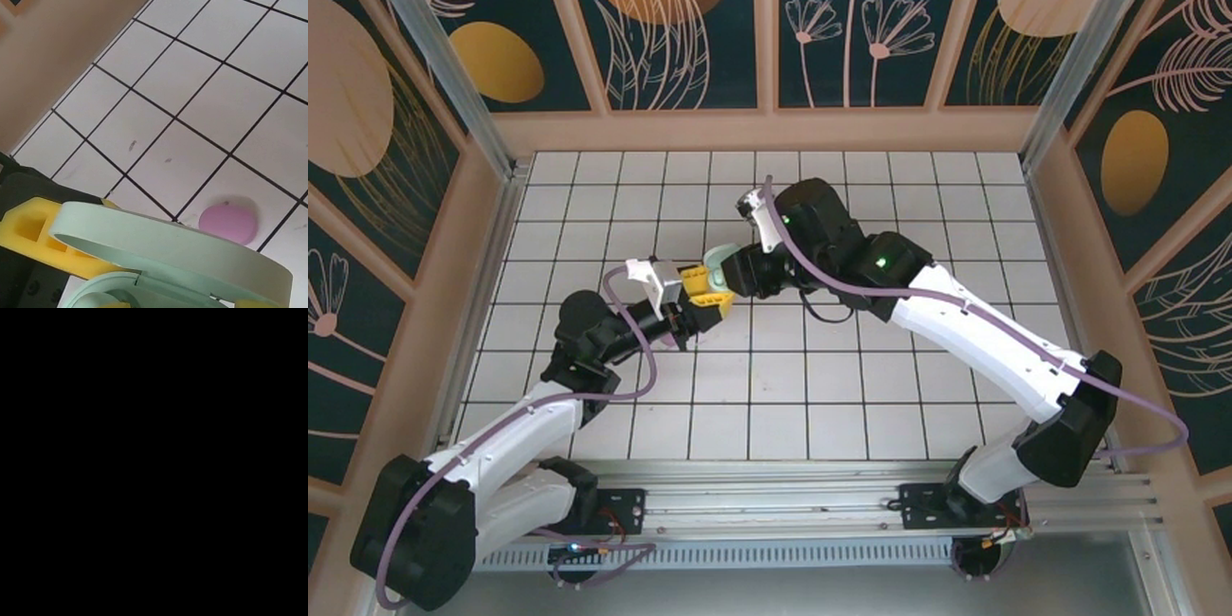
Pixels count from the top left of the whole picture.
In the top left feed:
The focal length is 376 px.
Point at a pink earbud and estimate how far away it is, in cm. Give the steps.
Pixel: (227, 219)
Endpoints: (203, 212), (257, 230)
Apparent size = √((257 − 203)² + (230 − 212)²) = 57 px
Physical size ≈ 6.4 cm
Distance = focal length × physical size / apparent size = 376 × 6.4 / 57 = 42.2 cm
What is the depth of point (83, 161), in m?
0.532
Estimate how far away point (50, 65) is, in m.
0.638
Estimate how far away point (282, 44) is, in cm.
47.7
